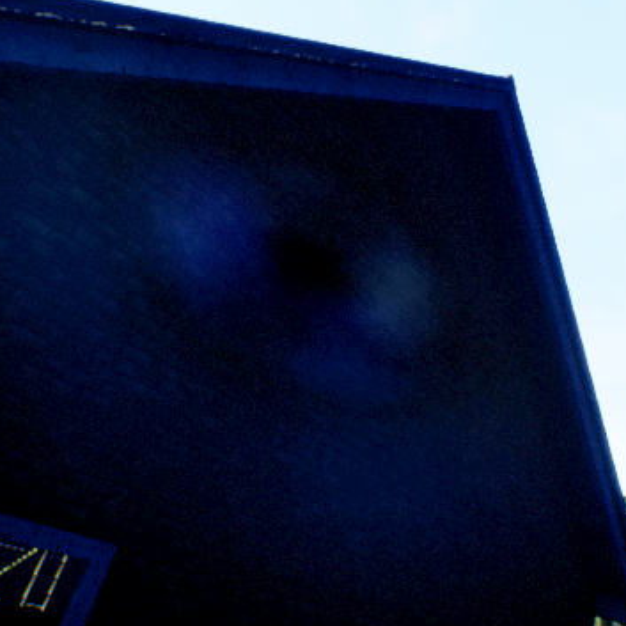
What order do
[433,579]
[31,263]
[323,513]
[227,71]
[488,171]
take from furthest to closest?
1. [488,171]
2. [433,579]
3. [323,513]
4. [227,71]
5. [31,263]

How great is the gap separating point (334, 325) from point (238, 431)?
47.6 inches

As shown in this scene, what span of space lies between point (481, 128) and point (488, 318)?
7.04 feet

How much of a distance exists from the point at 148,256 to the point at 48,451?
4.00 feet

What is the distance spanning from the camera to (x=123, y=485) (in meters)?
3.34

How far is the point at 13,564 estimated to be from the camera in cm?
1221

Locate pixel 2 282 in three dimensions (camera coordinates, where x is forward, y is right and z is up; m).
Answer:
(2.91, -1.59, 0.16)

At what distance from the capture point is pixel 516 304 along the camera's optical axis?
22.6 feet

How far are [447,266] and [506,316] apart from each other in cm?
131

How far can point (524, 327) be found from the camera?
697 cm

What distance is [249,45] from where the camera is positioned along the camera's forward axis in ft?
11.0

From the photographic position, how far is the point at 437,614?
17.7 feet

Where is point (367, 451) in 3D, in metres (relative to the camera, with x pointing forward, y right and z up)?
(4.85, 0.46, -1.13)

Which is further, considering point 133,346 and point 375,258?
point 375,258

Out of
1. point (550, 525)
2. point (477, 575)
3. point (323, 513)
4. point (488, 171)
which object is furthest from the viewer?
point (550, 525)

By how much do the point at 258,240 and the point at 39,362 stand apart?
1.70 meters

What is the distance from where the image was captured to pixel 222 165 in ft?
12.9

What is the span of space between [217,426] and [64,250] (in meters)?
1.48

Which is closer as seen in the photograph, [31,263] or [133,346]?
[31,263]

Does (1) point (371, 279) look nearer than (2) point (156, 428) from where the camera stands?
No

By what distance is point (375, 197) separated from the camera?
5116 mm

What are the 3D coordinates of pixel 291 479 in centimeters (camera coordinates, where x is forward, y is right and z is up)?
(424, -15, -119)

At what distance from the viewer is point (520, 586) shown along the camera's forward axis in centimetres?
650
